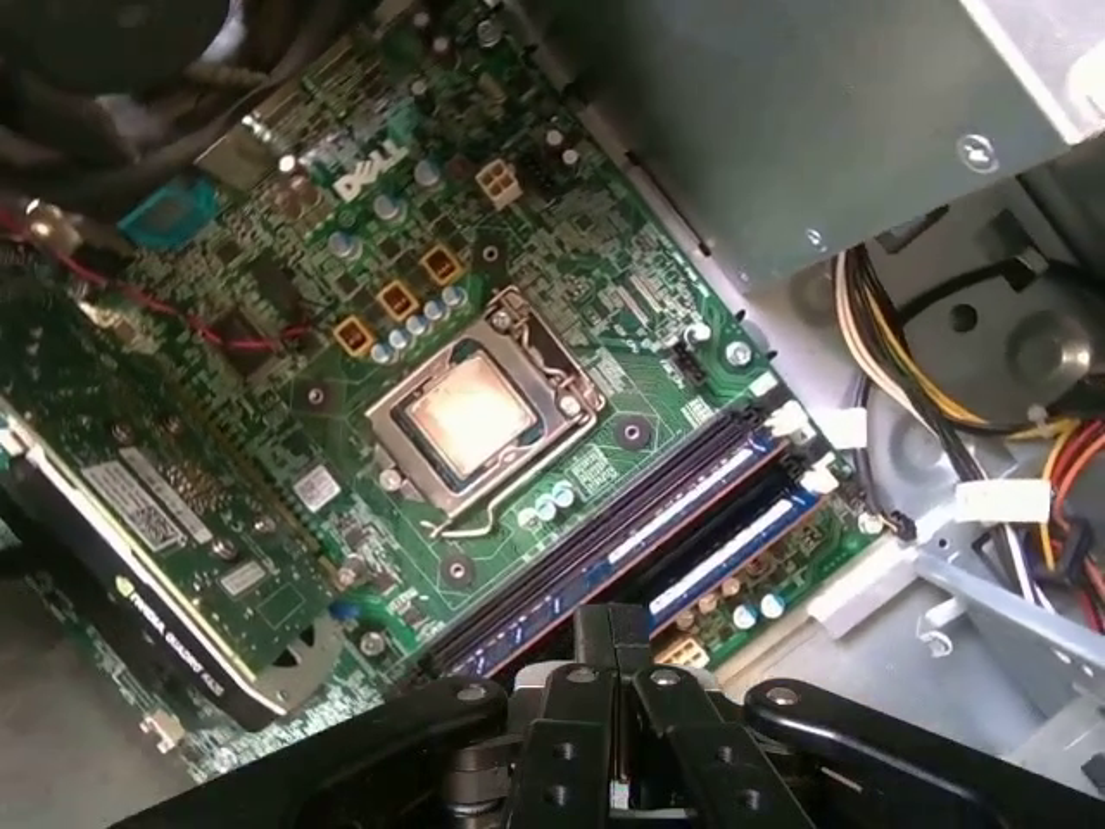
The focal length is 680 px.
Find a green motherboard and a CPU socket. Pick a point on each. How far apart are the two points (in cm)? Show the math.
Green motherboard: pixel (446, 337), depth ≈ 22.3 cm
CPU socket: pixel (501, 401), depth ≈ 22.2 cm
Gap across the image ≈ 2.8 cm
Depth gap = 22.3 - 22.2 = 0.1 cm
Distance = √(gap across the image² + depth gap²) = √(2.8² + 0.1²) = 2.8 cm
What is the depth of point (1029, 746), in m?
0.189
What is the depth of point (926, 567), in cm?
22.1
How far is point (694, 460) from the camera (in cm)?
22.2
